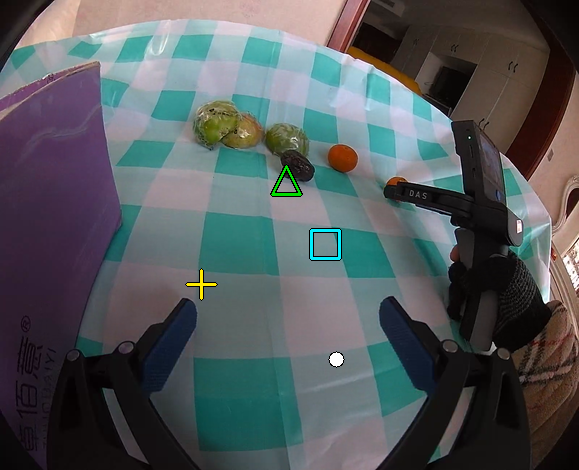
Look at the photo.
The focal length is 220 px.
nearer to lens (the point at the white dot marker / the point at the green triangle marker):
the point at the white dot marker
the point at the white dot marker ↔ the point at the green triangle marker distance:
18.3 cm
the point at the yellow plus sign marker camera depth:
13.4 cm
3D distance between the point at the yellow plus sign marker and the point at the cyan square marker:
10.9 cm
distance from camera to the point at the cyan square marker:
19.3 cm
